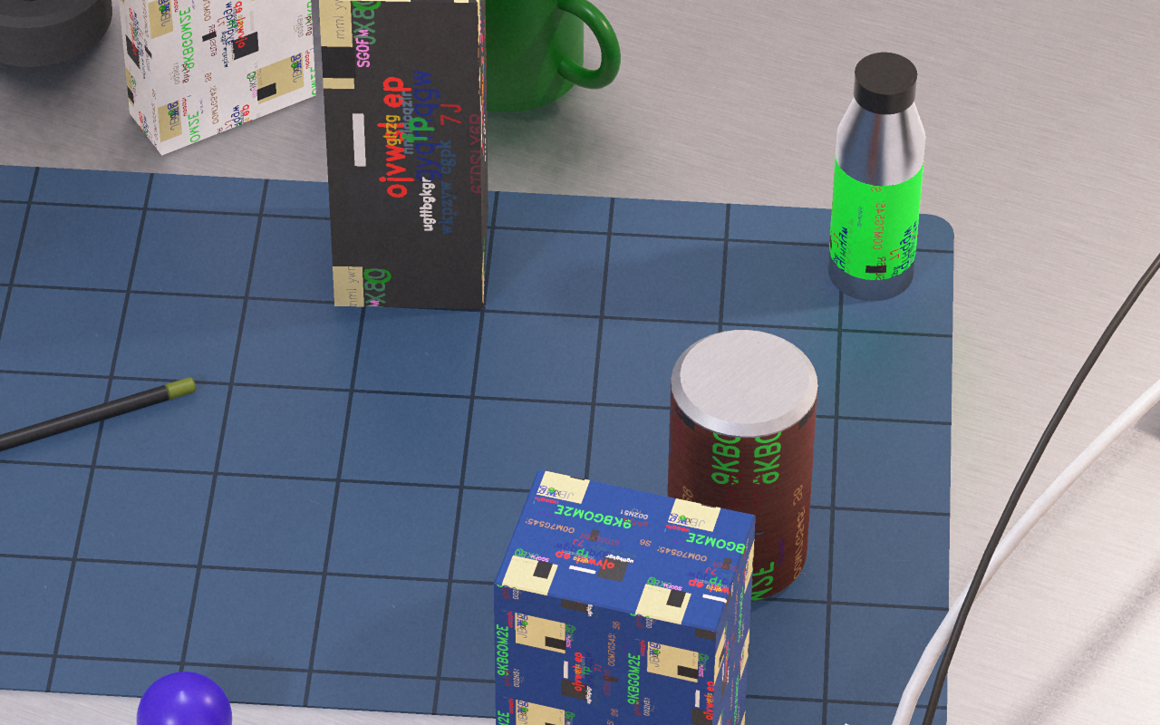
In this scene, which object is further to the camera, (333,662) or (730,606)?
(333,662)

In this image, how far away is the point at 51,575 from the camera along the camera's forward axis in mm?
2000

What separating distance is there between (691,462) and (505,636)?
6.83 inches

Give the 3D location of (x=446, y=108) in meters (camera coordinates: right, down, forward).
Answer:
(-0.063, -0.120, 2.022)

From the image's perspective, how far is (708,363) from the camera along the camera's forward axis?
192.7 centimetres

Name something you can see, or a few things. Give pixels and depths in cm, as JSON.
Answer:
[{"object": "can", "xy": [748, 442], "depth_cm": 190.5}]

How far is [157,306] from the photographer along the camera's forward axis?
2.121 metres

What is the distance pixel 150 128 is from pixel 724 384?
16.45 inches

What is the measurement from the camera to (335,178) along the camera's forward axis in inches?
80.98

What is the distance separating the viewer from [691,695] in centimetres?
178.7

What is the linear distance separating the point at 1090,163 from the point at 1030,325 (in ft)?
0.402

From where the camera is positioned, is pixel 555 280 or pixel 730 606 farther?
pixel 555 280

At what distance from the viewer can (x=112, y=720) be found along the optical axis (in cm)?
194.1

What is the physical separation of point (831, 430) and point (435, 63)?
264 mm

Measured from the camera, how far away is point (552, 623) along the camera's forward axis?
70.01 inches

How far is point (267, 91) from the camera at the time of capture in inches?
86.91

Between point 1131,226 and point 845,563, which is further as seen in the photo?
point 1131,226

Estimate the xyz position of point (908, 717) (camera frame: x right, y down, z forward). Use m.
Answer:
(0.137, 0.148, 1.782)
